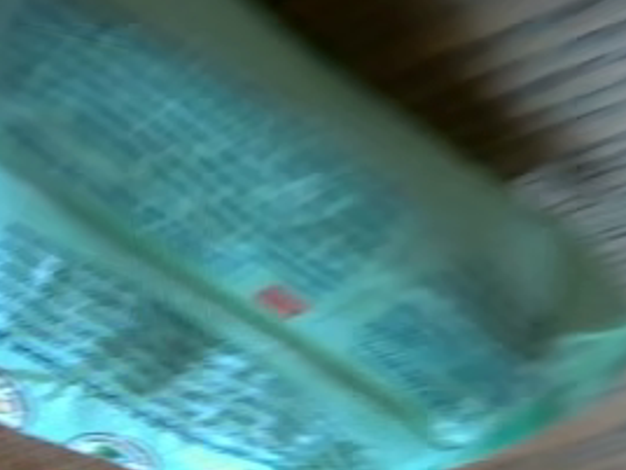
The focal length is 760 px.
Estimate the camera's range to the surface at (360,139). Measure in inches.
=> 3 inches, roughly.
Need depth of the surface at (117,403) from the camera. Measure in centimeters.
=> Approximately 11 centimeters.
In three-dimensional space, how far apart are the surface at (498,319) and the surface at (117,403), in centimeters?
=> approx 5 centimeters
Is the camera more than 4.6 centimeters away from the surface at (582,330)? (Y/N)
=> Y
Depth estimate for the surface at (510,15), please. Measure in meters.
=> 0.09 meters or so.
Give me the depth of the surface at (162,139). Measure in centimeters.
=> Estimated at 8 centimeters.
